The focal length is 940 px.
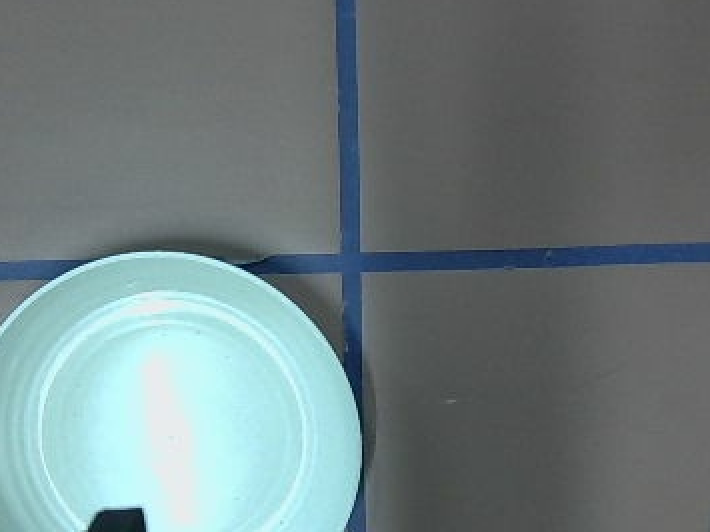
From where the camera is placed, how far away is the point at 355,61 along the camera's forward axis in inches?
18.16

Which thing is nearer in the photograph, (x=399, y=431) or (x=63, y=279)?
(x=63, y=279)

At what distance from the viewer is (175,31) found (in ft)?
1.511

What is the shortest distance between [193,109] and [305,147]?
5.8 centimetres

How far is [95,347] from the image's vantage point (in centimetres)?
46.8

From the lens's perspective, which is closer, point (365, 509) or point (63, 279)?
point (63, 279)

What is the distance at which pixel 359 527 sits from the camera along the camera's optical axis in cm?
48.6

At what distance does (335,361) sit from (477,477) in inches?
4.01

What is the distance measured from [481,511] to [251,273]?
17.3cm

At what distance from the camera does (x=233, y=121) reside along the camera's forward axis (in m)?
0.465

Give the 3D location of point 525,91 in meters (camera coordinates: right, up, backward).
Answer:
(0.083, 0.086, -0.462)

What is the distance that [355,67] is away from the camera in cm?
46.1

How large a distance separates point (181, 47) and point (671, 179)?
250 mm

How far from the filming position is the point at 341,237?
471mm

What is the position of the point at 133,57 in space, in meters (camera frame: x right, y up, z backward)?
(-0.108, 0.102, -0.462)

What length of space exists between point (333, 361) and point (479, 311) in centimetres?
8.0

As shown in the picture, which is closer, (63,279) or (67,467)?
(63,279)

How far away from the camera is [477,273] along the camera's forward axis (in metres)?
0.472

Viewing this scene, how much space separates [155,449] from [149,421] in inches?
0.59

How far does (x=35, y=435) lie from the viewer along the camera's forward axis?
0.472 metres

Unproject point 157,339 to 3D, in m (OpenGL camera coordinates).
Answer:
(-0.099, -0.037, -0.470)
